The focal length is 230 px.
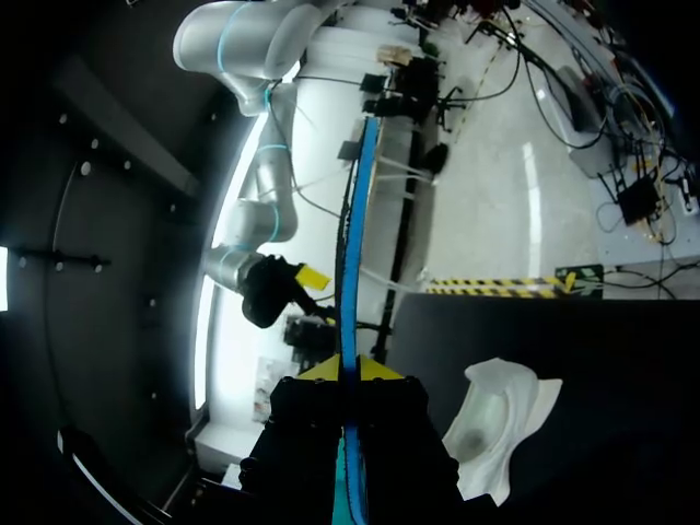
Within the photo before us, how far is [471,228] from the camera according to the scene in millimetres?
1656

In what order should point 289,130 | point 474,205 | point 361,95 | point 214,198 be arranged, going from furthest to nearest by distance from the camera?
1. point 361,95
2. point 214,198
3. point 474,205
4. point 289,130

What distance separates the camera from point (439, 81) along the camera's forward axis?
2.484 meters

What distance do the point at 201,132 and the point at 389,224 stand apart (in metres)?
3.135

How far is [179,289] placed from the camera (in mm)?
2630

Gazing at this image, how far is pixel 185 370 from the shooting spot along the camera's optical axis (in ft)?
8.591

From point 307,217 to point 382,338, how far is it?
76.66 inches

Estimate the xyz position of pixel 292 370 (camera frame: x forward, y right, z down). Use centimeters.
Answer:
(267.7, -73.9, 129.2)

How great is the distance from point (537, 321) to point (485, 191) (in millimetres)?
1666

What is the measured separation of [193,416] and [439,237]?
4194mm

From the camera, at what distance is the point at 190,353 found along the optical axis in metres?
2.292

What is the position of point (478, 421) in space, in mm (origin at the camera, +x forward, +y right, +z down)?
(197, 151, 180)

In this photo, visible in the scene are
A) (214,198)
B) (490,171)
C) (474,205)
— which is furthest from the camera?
(214,198)

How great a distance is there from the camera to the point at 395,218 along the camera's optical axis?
10.538 ft

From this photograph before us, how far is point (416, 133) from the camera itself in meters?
3.322

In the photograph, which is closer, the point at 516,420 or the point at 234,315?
the point at 516,420

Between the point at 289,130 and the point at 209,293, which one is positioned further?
the point at 209,293

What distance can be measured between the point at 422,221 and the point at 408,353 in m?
2.389

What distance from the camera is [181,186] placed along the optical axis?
81.43 inches

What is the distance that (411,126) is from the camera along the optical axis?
332.4 centimetres

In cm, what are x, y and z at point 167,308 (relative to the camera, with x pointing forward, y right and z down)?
(244.3, -254.7, 56.2)

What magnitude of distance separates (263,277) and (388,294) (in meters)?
2.905

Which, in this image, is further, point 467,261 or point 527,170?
point 467,261
